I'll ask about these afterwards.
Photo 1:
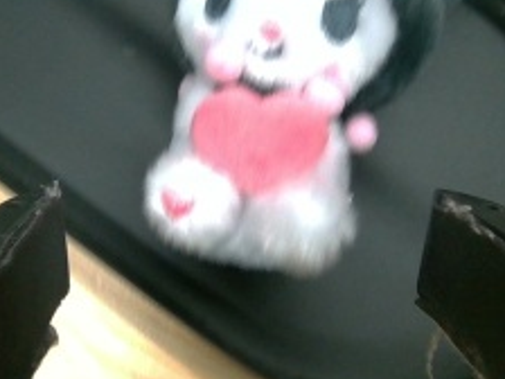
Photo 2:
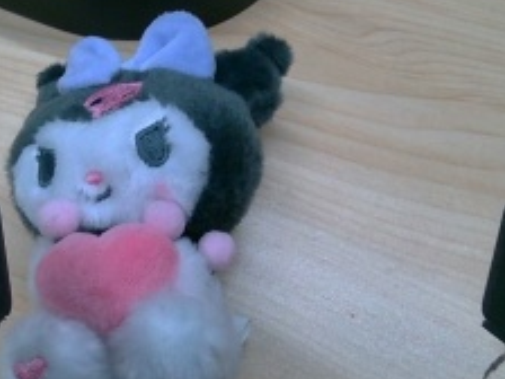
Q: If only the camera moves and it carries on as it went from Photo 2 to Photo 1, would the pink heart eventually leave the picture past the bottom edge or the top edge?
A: the top edge
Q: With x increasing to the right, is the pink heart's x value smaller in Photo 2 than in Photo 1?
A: yes
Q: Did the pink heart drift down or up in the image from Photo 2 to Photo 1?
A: up
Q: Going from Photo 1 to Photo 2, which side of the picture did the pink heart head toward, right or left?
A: left
